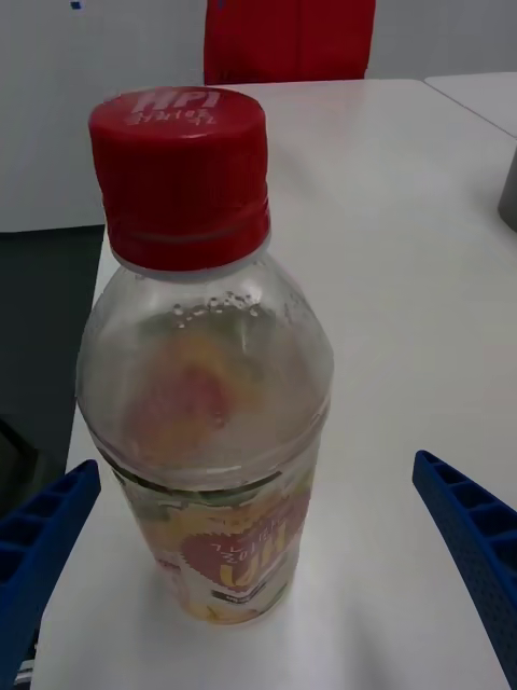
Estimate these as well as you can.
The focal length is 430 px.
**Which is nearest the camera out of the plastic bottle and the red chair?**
plastic bottle

